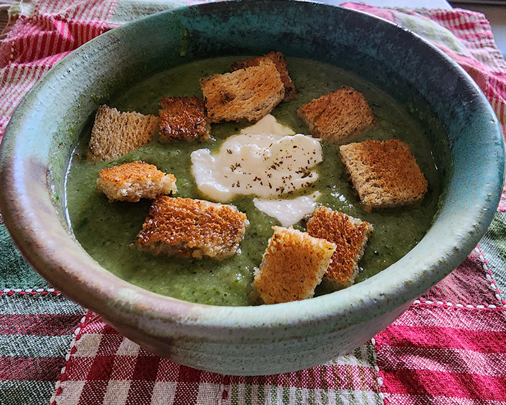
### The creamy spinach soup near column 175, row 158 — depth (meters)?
Roughly 0.241 m.

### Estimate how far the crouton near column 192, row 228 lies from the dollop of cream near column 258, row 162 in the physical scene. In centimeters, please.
Roughly 3.7 cm.

